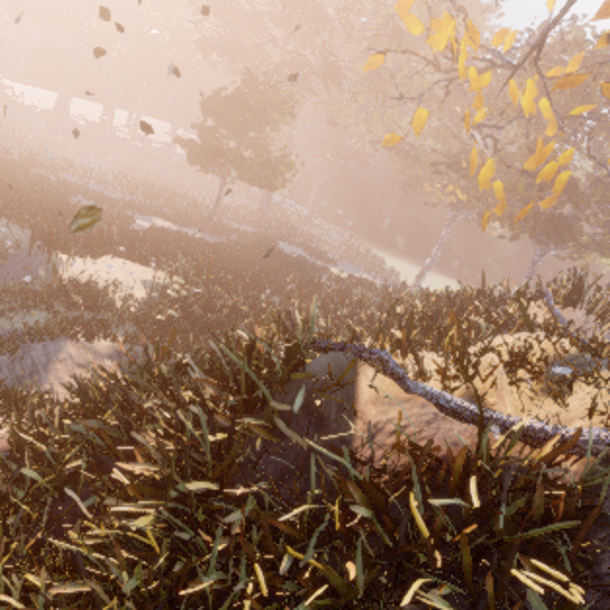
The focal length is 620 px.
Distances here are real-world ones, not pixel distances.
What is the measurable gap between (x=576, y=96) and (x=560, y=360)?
3720cm

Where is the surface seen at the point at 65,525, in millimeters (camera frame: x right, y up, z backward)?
(-3276, -3029, -7772)

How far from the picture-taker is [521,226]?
134 ft

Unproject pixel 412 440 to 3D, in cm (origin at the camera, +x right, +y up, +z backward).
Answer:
(111, -149, -689)

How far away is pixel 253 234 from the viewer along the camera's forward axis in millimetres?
45109

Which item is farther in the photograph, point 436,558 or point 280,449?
point 280,449

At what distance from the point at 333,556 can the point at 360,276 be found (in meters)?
35.7

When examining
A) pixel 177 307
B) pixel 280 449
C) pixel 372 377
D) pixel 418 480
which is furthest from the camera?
pixel 177 307

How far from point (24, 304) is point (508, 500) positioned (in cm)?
1425

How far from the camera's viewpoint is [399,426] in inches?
260

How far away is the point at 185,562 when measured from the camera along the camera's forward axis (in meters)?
6.07

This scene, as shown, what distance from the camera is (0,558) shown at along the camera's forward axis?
22.7 feet

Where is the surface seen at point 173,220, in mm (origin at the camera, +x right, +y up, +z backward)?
(-8139, 4963, -38125)

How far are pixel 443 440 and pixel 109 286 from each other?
14688 mm

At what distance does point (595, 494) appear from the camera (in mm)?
6621

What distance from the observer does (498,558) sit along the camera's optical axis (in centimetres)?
586

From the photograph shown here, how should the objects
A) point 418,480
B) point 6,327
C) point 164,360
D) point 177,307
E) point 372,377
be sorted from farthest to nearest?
point 177,307 > point 6,327 > point 164,360 > point 372,377 > point 418,480

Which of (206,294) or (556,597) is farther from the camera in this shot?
(206,294)

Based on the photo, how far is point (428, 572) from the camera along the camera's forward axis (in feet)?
18.9

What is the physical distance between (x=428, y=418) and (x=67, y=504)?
17.5 feet

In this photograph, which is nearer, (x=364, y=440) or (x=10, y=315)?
(x=364, y=440)

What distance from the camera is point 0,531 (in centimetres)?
736

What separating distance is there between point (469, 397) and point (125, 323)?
11643mm
